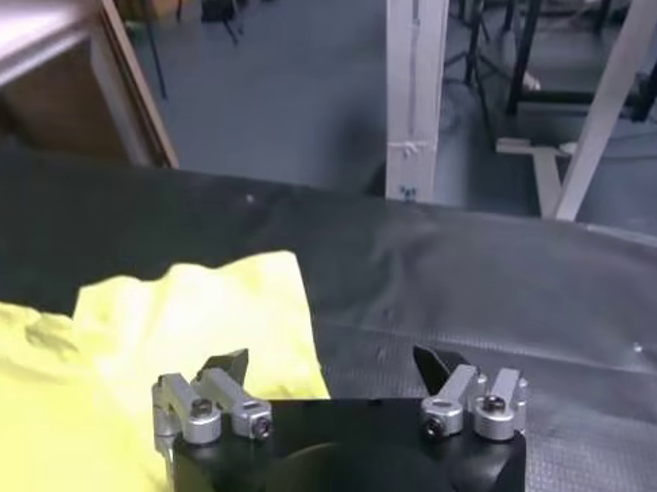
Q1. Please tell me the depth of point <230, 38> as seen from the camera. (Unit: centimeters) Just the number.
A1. 301

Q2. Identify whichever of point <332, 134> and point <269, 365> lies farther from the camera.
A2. point <332, 134>

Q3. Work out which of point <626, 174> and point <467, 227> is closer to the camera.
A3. point <467, 227>

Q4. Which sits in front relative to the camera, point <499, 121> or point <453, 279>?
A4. point <453, 279>

